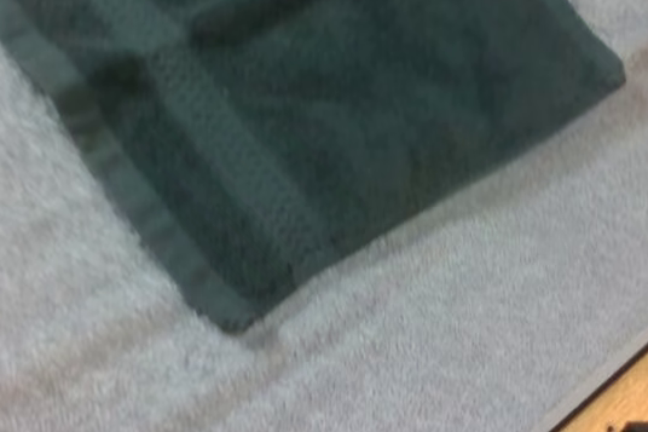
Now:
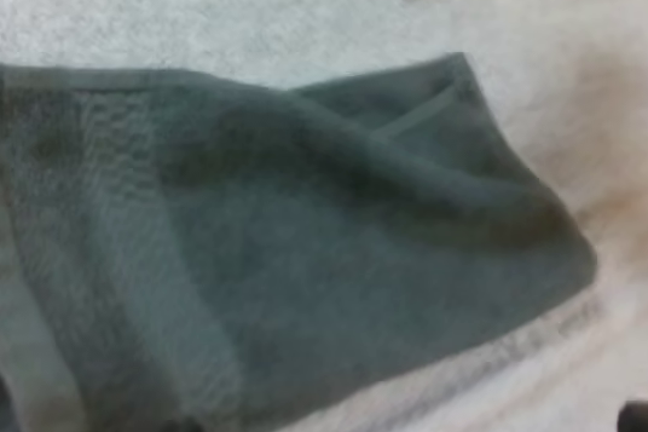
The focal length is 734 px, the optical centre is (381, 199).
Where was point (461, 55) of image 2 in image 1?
out of view
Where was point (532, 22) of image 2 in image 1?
out of view
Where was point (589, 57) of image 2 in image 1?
out of view
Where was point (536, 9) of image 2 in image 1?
out of view
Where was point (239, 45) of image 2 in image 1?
out of view
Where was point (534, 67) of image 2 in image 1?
out of view
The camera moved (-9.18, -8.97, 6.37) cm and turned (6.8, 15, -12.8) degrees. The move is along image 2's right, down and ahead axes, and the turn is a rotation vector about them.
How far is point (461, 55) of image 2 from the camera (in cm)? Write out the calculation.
Same point in image 1: out of view, so can't triangulate
Depth ≈ 44.6 cm
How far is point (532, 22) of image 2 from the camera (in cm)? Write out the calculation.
Same point in image 1: out of view, so can't triangulate
Depth ≈ 50.9 cm
